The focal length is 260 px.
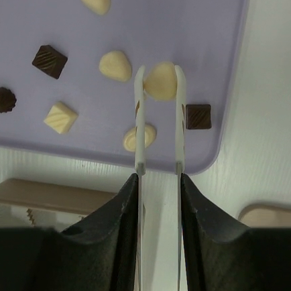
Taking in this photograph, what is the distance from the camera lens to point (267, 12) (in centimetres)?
25.2

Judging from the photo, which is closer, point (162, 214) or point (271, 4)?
point (271, 4)

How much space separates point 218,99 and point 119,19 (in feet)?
0.434

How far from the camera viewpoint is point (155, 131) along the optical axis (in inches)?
11.44

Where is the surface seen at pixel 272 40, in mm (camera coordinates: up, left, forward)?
(107, -129, 257)

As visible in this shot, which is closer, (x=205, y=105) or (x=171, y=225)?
(x=205, y=105)

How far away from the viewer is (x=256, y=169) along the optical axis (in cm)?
28.8

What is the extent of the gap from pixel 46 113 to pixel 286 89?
10.43 inches

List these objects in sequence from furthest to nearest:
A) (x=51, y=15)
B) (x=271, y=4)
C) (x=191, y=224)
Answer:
(x=51, y=15)
(x=271, y=4)
(x=191, y=224)

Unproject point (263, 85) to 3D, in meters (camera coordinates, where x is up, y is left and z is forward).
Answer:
(0.063, -0.125, 0.267)

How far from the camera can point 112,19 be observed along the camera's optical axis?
0.272m

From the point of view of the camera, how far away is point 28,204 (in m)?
0.272

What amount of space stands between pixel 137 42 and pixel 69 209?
0.606 ft

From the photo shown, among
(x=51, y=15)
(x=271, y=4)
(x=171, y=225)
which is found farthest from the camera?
(x=171, y=225)

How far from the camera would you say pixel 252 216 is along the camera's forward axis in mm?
296

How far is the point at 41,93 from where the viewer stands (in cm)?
29.9

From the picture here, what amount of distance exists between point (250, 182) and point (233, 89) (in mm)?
106

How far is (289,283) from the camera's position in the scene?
1.15 inches

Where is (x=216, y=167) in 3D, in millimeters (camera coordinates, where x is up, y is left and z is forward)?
(-25, -81, 293)

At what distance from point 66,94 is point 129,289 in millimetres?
243

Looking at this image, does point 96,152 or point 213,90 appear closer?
point 213,90

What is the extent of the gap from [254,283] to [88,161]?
28.7cm

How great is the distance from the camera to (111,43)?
278 mm
